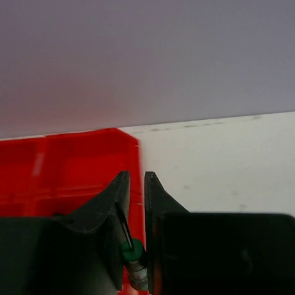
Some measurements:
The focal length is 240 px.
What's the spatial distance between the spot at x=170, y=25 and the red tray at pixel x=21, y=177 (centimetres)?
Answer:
39.7 cm or so.
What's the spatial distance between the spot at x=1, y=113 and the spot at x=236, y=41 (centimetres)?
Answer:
46.6 cm or so.
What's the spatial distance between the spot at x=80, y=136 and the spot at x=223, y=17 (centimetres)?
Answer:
30.8 cm or so.
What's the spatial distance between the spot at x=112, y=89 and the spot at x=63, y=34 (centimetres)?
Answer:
12.8 cm or so.
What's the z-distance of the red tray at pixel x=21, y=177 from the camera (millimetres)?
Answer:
I'd estimate 480 mm.
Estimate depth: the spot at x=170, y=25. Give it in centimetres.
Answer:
It's 36.4 cm away.
